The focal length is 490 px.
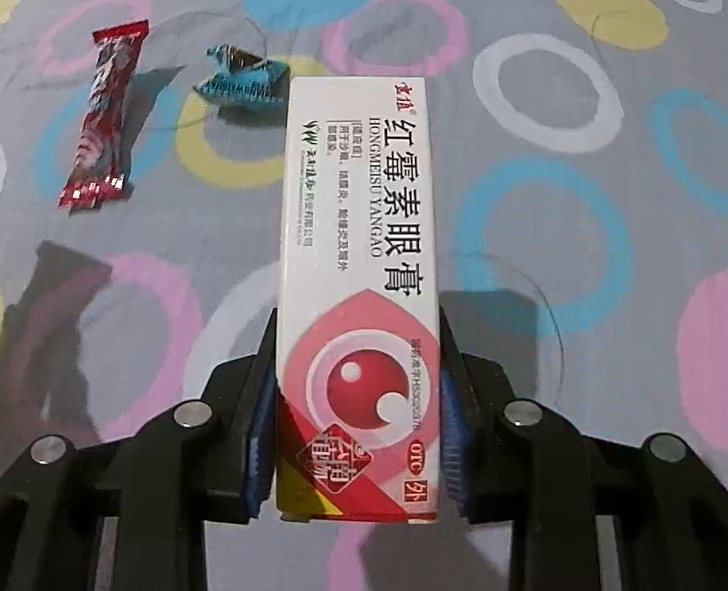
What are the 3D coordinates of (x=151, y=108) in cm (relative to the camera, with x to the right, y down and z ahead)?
(-13.2, -11.1, 26.6)

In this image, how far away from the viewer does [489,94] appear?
0.276 m

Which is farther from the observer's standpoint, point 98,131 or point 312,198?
point 98,131

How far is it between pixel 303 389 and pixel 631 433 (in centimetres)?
17.4

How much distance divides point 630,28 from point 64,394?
45.6 cm

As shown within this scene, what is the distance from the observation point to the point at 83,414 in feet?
0.635

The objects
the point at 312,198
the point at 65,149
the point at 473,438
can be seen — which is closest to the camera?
the point at 473,438

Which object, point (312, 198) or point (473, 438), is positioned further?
point (312, 198)

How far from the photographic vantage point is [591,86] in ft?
0.922

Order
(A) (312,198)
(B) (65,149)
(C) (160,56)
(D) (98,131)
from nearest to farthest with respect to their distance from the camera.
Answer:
(A) (312,198), (D) (98,131), (B) (65,149), (C) (160,56)

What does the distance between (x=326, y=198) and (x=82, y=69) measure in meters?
0.295

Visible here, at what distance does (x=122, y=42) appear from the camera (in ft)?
0.778

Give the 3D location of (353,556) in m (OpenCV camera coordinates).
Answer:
(-0.004, 0.107, 0.178)

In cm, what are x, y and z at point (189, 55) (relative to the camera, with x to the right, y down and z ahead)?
(-11.9, -15.7, 28.4)

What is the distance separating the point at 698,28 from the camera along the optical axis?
317mm

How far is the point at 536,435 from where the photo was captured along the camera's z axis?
0.247ft

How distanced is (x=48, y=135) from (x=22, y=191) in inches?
1.76

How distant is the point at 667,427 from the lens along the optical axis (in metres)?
0.196

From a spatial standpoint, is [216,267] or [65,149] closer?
[216,267]

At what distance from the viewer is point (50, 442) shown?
0.228 feet

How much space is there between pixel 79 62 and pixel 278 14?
6.09 inches

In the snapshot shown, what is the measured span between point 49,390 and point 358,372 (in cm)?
18.2

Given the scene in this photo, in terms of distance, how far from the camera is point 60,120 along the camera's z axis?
26.2 cm
